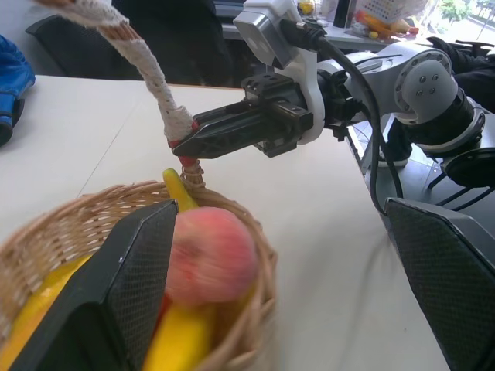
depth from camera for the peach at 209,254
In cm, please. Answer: 17.8 centimetres.
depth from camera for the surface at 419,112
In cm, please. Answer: 27.9 centimetres.
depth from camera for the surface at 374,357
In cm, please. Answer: 26.0 centimetres.
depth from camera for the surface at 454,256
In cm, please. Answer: 6.9 centimetres.
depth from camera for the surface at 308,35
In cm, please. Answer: 18.9 centimetres.
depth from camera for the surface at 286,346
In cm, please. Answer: 26.2 centimetres.
